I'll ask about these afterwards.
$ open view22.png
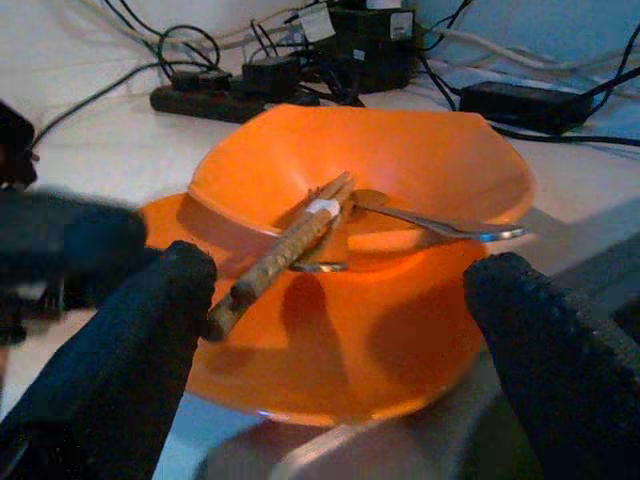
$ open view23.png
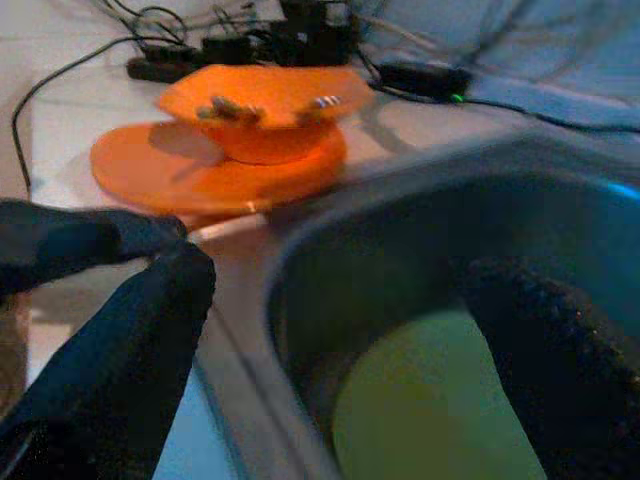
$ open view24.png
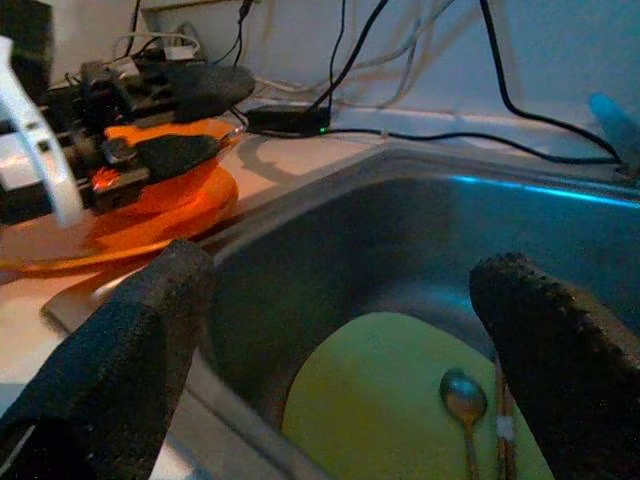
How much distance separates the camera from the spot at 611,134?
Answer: approximately 36.5 cm
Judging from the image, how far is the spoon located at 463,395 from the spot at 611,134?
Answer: approximately 28.0 cm
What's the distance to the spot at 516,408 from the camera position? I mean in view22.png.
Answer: approximately 8.0 cm
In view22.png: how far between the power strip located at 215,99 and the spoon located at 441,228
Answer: approximately 44.4 cm
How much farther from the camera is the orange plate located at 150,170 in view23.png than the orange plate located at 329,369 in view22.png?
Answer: 18.7 cm
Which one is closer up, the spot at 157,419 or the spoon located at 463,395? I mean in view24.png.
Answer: the spot at 157,419
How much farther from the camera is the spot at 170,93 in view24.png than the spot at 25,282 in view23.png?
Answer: 13.5 cm
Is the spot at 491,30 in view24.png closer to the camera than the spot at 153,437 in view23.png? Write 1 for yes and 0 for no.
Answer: 0
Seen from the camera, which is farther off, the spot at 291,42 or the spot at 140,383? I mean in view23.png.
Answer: the spot at 291,42
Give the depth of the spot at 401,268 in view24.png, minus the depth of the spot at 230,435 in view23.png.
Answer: 31.5 cm
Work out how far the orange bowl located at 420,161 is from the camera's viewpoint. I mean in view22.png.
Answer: approximately 29.3 cm
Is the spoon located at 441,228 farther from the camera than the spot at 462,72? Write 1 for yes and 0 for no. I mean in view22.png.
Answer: 0
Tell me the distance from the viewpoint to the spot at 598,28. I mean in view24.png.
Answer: approximately 38.4 cm
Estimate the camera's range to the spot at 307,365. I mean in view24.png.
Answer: approximately 41.7 cm
